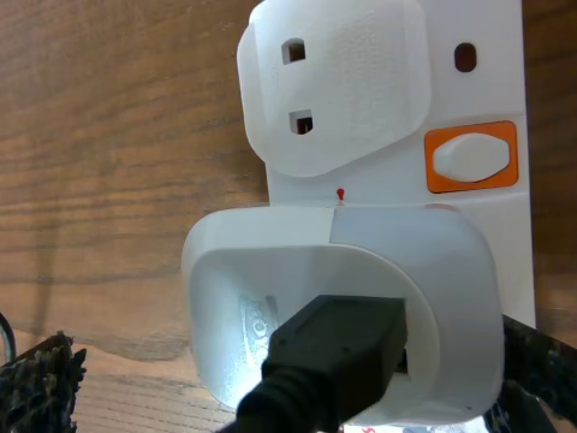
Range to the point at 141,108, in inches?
6.0 in

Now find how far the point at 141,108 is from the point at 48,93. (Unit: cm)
5.2 cm

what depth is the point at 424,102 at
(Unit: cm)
9.2 cm

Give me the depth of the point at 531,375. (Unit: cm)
7.3 cm

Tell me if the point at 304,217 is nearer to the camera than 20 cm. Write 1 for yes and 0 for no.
1

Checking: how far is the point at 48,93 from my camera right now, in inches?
6.5 in

